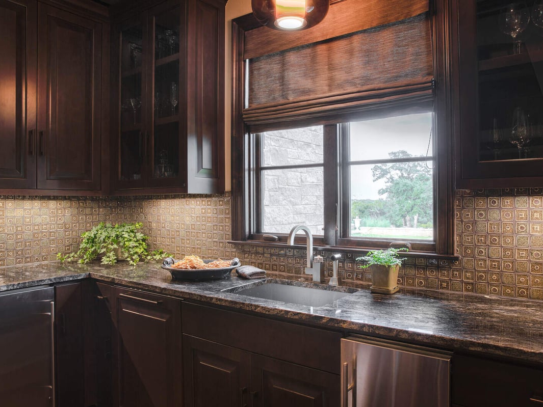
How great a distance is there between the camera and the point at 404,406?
4.14 feet

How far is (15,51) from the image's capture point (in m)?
2.50

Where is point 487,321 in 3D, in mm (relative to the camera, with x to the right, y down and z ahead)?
(744, 407, 1335)

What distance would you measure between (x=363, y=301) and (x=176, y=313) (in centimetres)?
93

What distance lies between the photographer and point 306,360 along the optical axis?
1.51 m

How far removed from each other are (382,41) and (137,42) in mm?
1699

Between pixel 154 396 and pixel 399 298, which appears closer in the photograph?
pixel 399 298

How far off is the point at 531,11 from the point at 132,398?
262cm

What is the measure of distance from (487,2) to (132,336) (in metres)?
2.32

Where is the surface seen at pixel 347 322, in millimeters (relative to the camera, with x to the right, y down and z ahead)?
(267, 417, 1379)

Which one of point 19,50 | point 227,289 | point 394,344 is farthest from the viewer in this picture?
point 19,50

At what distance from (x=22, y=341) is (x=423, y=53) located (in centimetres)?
256

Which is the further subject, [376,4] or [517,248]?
[376,4]

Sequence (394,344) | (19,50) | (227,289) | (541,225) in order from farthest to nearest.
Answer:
(19,50) > (227,289) > (541,225) > (394,344)

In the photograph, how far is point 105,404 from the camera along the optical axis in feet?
8.03

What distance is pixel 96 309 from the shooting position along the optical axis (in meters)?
2.49

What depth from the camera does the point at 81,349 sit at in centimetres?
247

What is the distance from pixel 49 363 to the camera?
2323 mm

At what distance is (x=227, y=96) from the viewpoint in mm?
2595

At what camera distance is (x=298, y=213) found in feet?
7.87

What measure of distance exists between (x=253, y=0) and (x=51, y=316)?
2025mm

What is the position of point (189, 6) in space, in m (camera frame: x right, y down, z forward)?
(-0.50, -1.21, 2.46)

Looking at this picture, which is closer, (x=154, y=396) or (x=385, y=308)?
(x=385, y=308)
